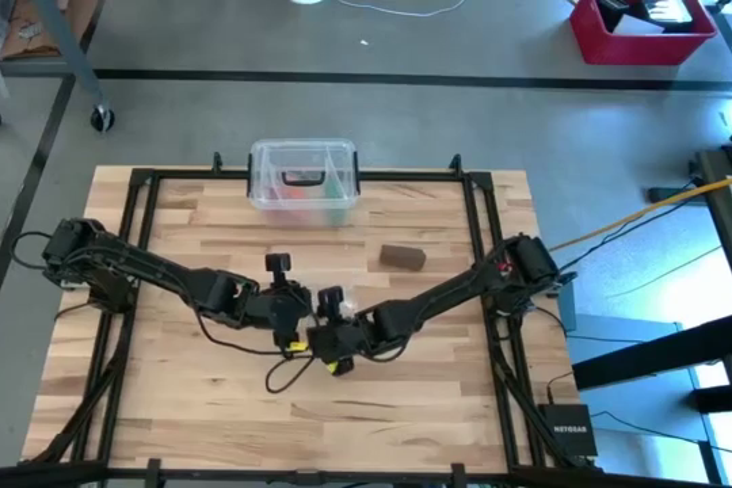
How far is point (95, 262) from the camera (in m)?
0.65
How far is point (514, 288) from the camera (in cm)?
67.7
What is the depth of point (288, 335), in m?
0.82
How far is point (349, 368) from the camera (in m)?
0.90
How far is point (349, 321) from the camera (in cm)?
85.6
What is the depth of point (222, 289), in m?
0.70
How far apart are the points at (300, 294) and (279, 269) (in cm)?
7.4
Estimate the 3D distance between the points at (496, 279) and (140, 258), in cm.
55.3
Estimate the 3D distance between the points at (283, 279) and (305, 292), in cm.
7.1
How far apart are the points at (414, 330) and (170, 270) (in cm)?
41.6
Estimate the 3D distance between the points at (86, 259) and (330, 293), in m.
0.45
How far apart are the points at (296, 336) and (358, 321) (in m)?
0.12
